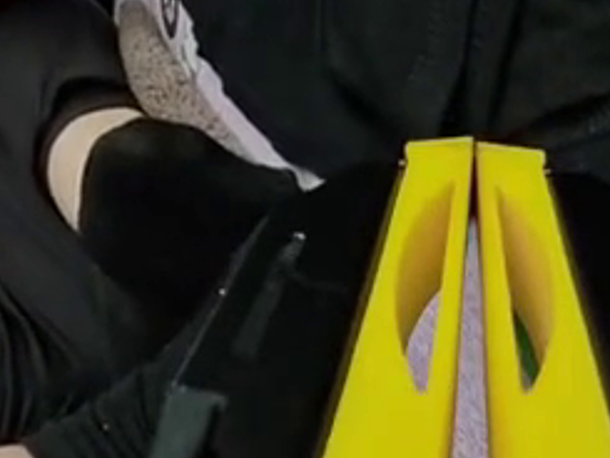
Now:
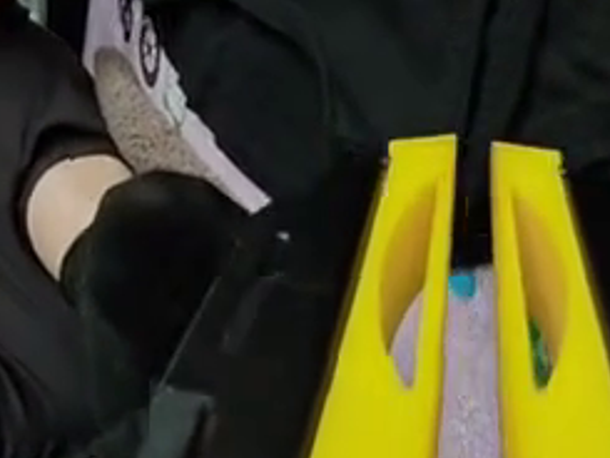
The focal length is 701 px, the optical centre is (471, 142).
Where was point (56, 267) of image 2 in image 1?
[75, 220]
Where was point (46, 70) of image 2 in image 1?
[69, 25]
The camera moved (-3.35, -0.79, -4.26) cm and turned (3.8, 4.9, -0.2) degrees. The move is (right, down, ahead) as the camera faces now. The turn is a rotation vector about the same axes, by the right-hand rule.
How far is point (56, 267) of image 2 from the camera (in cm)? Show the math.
Match in image 1: (75, 220)
Lens distortion: too large to triangulate
Depth ~ 71.2 cm
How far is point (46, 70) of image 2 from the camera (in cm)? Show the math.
Match in image 1: (69, 25)
Lens distortion: too large to triangulate
Depth ~ 83.3 cm
